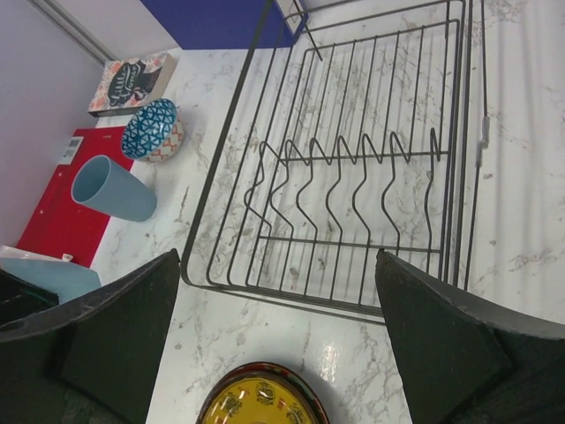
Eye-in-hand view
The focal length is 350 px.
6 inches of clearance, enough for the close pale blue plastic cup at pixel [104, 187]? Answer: Yes
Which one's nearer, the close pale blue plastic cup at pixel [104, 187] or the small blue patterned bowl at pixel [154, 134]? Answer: It's the close pale blue plastic cup.
